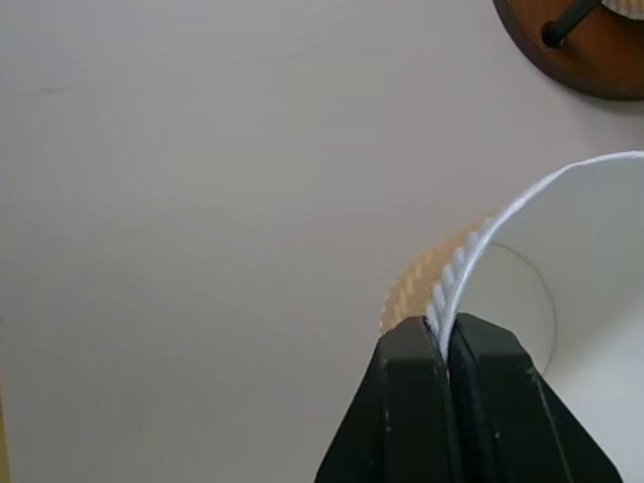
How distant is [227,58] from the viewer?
0.222 m

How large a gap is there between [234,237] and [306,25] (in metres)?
0.080

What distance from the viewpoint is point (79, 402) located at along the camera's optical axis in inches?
8.30

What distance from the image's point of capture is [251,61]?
0.223m

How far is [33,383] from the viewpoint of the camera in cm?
21.0

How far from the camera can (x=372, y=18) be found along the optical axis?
0.227 meters

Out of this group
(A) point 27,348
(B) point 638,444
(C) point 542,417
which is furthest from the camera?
(A) point 27,348

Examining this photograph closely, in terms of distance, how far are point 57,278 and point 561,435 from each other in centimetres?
18.8

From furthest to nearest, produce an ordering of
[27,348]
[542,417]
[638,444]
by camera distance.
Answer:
[27,348] → [638,444] → [542,417]

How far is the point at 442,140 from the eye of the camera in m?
0.226

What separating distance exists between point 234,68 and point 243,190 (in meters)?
0.043

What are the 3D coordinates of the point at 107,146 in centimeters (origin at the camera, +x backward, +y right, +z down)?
(-21.7, -7.2, -3.2)

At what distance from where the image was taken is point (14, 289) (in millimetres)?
212

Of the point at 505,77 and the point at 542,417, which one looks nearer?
the point at 542,417

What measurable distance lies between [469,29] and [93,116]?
0.138 m

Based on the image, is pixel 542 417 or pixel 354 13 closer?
pixel 542 417

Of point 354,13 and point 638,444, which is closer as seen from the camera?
point 638,444

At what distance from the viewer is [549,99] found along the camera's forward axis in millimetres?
231

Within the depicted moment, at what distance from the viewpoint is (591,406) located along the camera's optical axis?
146 millimetres

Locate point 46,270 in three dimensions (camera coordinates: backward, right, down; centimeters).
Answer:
(-21.3, -9.2, 1.0)

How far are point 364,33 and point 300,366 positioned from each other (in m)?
0.122

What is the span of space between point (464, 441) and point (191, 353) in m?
0.158

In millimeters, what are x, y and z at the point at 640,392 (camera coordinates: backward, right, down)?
(-131, 71, 34)
